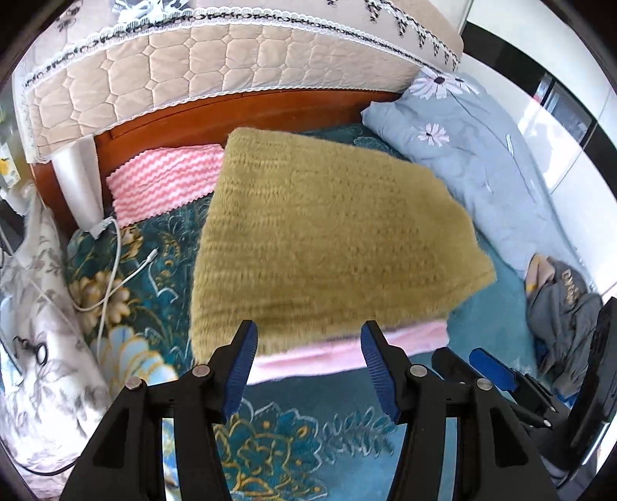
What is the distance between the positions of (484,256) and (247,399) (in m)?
0.291

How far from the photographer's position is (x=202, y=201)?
13.91 inches

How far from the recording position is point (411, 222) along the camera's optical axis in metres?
0.209

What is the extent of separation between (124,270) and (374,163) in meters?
0.345

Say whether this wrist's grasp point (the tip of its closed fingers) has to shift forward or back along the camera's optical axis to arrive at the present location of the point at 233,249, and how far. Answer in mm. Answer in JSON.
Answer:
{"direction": "forward", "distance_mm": 38}

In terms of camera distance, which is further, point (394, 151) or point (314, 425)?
point (394, 151)

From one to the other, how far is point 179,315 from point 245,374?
20.5 cm

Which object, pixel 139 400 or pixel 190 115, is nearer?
pixel 139 400

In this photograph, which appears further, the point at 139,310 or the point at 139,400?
the point at 139,310

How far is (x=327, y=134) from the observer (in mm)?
569

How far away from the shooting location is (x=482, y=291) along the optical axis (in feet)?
1.274

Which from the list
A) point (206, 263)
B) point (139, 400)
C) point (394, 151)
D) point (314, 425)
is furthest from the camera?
point (394, 151)

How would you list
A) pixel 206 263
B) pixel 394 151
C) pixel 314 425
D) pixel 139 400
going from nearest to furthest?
1. pixel 139 400
2. pixel 206 263
3. pixel 314 425
4. pixel 394 151

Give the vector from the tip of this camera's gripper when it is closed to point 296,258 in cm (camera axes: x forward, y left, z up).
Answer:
(4.4, 0.8, 3.9)

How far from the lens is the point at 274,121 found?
477 mm

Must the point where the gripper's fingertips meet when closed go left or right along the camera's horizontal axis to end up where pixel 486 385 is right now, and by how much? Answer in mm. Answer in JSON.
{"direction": "right", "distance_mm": 64}

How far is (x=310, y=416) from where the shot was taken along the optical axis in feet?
0.730

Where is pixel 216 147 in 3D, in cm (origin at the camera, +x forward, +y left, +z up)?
(39.2, 17.3, 22.5)

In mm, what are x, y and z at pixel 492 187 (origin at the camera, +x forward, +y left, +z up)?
(510, -541, 224)

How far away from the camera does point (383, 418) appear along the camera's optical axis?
0.763 ft

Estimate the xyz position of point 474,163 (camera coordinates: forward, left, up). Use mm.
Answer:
(509, -478, 289)

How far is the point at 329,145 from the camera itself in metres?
0.235

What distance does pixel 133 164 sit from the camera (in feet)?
1.012

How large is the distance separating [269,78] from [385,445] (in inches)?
24.37

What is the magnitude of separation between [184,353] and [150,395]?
7.54 inches

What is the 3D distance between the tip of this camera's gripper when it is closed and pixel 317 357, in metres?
0.119

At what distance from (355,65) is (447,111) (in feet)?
1.125
